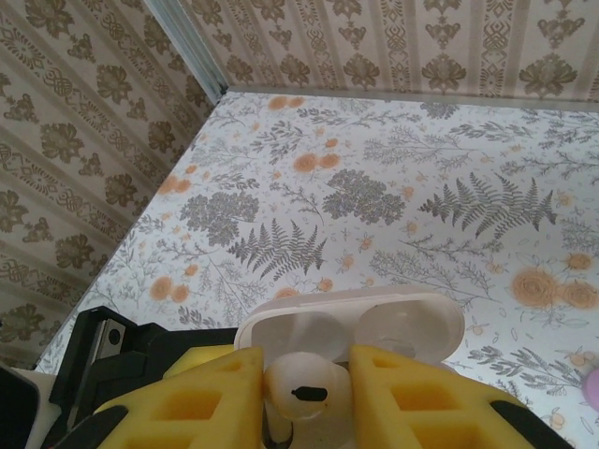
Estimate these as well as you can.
Distance from camera: which is greater, the open white case near x=351, y=323 or point x=204, y=163?
Point x=204, y=163.

Pick the nearer of the tiny white earbud near x=299, y=393 and point x=206, y=217.
The tiny white earbud near x=299, y=393.

Find which of point x=562, y=315 and point x=383, y=193 lies farther from the camera.
Point x=383, y=193.

How far away does point x=12, y=250 sit from the point where this was shot? Roughly is fine.
58 centimetres.

If I'm looking through this camera, how far away is point x=92, y=43? Roughly is fine.
61 centimetres.

What distance separates the open white case near x=351, y=323 from the tiny white earbud near x=299, y=393? Roughly is fine.
2 centimetres.

what is distance of point x=306, y=85 to the camera
Roughly is fine.
74 centimetres.

Point x=562, y=315 is how far from point x=383, y=193? Roughly is fine.
26 centimetres.

